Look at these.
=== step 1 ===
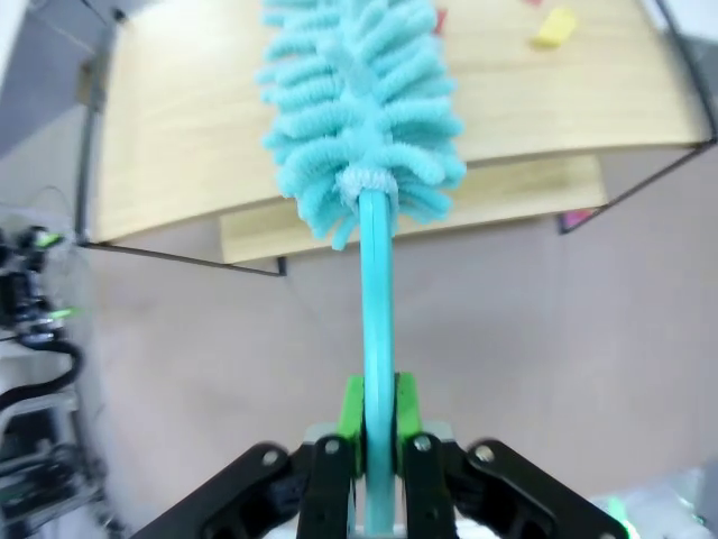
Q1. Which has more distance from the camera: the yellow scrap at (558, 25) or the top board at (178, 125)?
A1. the top board

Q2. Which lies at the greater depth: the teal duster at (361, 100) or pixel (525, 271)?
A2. pixel (525, 271)

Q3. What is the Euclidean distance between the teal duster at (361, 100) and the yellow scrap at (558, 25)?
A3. approximately 15.7 cm

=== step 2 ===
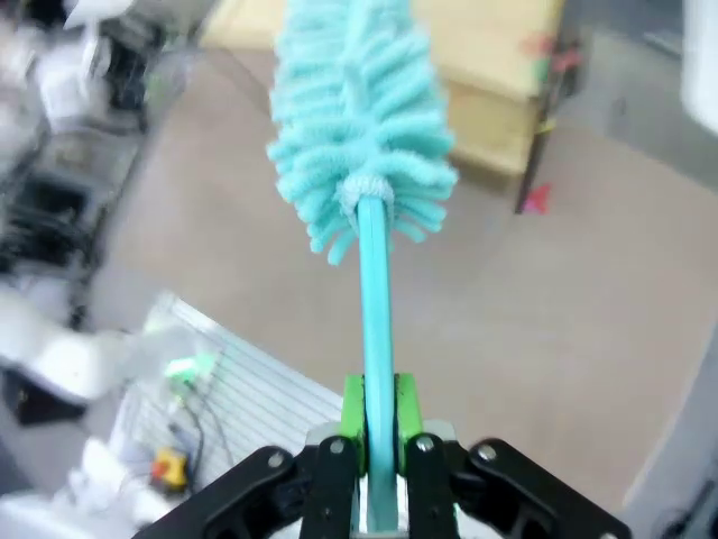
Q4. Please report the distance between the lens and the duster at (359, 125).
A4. approximately 13.0 cm

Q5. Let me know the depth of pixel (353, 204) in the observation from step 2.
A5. approximately 13.1 cm

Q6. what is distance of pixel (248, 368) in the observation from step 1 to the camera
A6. approximately 57.8 cm

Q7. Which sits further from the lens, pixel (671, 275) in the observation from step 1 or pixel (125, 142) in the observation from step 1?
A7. pixel (671, 275) in the observation from step 1

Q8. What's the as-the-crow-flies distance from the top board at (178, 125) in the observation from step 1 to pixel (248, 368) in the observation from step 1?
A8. approximately 42.2 cm

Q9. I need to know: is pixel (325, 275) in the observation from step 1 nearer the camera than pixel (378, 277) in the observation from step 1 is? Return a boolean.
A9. false

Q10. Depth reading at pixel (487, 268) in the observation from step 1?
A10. approximately 51.7 cm

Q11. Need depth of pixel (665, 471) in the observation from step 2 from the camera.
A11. approximately 112.6 cm

